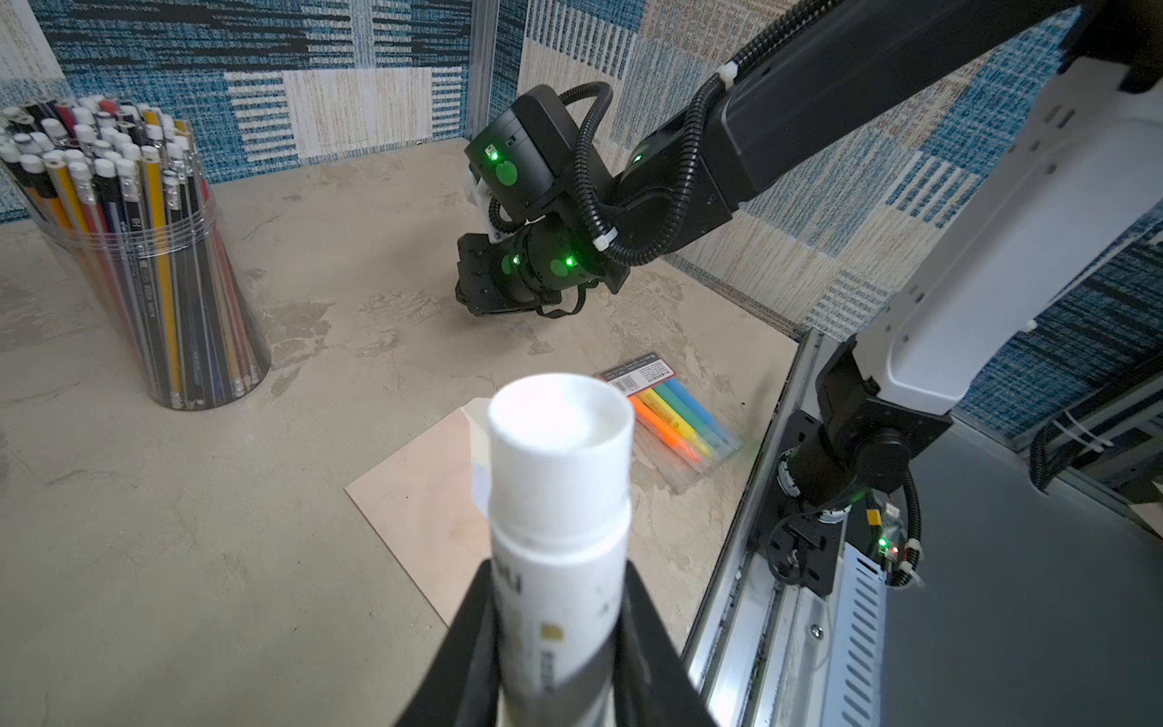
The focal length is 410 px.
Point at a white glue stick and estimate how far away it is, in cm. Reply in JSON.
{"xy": [559, 479], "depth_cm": 5.8}
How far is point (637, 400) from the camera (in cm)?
42.1
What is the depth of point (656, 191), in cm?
24.6
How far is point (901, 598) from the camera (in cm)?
35.7
